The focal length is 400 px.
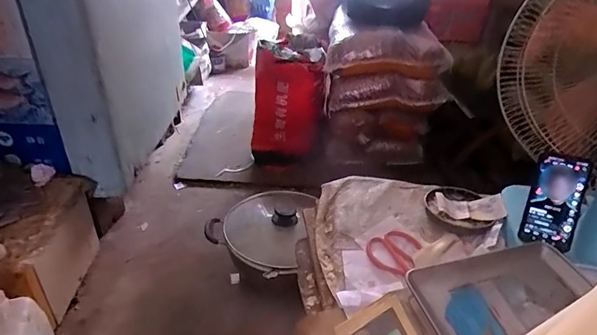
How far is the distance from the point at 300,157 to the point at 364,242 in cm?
98.4

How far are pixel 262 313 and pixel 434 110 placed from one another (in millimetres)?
954

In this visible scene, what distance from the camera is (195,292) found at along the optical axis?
114.4 cm

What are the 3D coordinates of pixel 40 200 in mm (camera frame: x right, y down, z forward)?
(-675, 85, 1064)

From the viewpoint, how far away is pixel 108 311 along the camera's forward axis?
3.657 ft

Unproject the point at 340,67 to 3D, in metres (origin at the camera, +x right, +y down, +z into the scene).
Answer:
(0.148, -0.355, 1.421)

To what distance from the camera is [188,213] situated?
1493mm

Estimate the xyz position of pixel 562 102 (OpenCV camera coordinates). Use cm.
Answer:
(44.0, -10.9, 66.6)

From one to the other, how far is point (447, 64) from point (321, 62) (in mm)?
460

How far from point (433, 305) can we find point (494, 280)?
0.094 meters

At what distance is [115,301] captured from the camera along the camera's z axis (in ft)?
3.746

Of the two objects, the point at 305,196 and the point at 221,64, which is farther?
the point at 221,64

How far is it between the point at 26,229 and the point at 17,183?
18.2 cm

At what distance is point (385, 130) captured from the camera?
1.566m

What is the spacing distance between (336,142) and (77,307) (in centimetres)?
102.7

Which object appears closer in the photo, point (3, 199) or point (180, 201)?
point (3, 199)

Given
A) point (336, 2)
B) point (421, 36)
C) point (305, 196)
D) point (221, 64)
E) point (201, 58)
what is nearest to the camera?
point (305, 196)

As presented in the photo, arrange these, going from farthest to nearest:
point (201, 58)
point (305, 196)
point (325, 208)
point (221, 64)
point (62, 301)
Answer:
point (221, 64) > point (201, 58) > point (305, 196) > point (62, 301) > point (325, 208)

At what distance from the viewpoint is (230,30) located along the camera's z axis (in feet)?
8.965

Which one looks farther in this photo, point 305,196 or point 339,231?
point 305,196

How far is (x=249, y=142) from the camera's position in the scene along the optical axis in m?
1.749

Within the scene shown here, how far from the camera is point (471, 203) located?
809 millimetres

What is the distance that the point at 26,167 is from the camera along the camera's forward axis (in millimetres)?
1072
